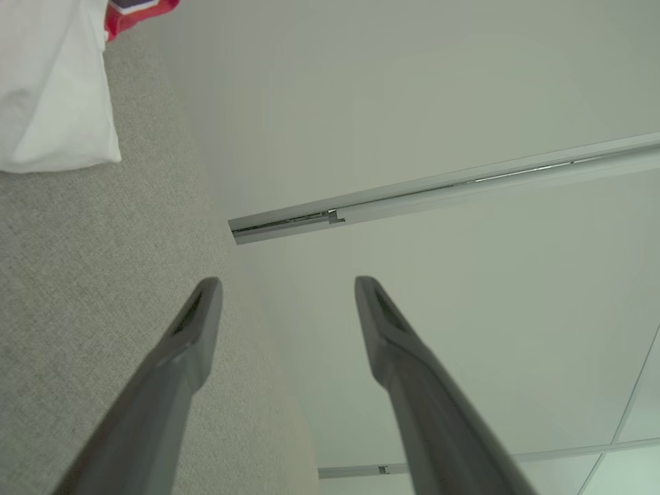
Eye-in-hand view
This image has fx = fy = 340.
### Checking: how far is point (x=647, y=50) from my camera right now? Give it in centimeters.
61.4 centimeters.

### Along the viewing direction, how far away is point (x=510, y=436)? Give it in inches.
44.2 inches.

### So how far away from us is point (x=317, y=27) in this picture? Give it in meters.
0.573 meters.

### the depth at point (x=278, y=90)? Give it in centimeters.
61.5 centimeters.

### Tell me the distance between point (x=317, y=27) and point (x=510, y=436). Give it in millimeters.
1296 millimeters.

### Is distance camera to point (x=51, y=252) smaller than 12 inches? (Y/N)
Y.

